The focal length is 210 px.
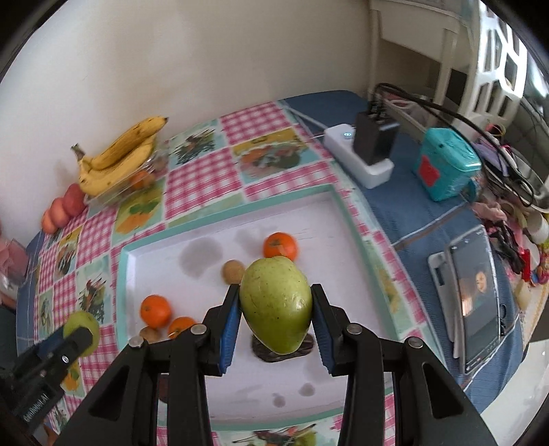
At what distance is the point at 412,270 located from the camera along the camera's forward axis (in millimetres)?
204

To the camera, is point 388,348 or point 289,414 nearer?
point 388,348

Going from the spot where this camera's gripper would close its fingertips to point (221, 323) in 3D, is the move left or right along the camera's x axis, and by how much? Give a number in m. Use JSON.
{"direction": "left", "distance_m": 0.023}

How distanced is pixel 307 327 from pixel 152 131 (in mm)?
371

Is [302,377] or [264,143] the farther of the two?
[264,143]

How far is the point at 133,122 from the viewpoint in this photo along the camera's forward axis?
13.23 inches

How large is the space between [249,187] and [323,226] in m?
0.113

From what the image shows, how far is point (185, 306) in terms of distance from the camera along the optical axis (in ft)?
0.717

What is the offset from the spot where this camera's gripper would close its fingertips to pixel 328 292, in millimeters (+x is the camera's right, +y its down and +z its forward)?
(55, 22, 77)

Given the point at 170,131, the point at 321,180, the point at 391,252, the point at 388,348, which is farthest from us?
the point at 170,131

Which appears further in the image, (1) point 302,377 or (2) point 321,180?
(2) point 321,180

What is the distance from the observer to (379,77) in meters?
0.363

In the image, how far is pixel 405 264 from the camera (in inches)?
8.21

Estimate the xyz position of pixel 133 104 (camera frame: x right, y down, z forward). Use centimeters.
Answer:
(-29.4, -27.6, 30.5)

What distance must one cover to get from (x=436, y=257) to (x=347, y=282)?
124 millimetres

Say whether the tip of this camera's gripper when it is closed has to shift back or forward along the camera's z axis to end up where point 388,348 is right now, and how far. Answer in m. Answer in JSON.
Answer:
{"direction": "back", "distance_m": 0.062}

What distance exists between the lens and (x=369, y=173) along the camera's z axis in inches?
9.66

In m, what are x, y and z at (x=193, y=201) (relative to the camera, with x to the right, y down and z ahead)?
(-0.116, -0.050, 0.285)

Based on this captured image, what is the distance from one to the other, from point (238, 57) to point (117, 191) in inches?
13.59

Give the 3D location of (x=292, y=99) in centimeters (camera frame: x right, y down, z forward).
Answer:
(4.4, -30.8, 40.4)

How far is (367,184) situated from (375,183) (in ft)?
0.043

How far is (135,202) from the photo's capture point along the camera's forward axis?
12.45 inches

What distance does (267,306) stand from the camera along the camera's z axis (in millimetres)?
94

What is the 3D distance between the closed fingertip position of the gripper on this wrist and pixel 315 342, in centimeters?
9.7

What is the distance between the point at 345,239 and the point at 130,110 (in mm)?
479

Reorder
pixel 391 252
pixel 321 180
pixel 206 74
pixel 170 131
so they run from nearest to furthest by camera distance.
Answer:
pixel 391 252, pixel 321 180, pixel 206 74, pixel 170 131

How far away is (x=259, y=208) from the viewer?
24.4 cm
